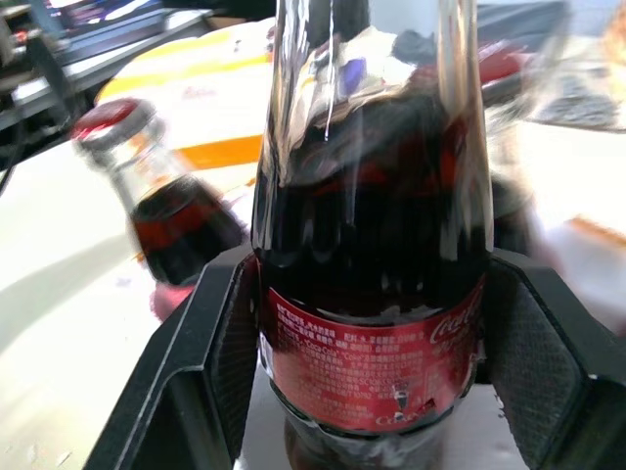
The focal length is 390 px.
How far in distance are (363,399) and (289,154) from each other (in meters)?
0.047

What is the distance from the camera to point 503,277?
77 millimetres

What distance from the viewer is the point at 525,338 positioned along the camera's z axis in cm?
6.8

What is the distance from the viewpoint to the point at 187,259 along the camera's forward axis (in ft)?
0.536

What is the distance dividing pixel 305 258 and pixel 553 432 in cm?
4.9

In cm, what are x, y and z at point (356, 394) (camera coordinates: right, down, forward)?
(0.9, 3.0, 7.2)

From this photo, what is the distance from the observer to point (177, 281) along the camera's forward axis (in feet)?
0.551

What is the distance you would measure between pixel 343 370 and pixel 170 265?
11.5cm

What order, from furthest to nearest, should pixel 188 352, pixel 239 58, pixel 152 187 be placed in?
pixel 239 58 > pixel 152 187 > pixel 188 352

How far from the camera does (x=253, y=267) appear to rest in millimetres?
81

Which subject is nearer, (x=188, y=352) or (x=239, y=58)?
(x=188, y=352)

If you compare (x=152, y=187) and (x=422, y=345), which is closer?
(x=422, y=345)

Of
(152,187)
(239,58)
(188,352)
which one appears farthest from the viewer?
(239,58)

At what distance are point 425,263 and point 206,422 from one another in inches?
1.74

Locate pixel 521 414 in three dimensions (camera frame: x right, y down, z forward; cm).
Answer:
(3.8, 3.2, 6.8)

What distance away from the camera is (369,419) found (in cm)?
7.3

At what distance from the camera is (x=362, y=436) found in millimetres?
76

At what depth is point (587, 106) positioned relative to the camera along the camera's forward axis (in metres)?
0.307

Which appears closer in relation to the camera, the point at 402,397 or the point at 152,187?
the point at 402,397

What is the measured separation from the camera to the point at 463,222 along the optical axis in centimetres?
6.8

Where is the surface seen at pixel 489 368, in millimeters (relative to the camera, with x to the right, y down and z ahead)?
(38, 28, 81)
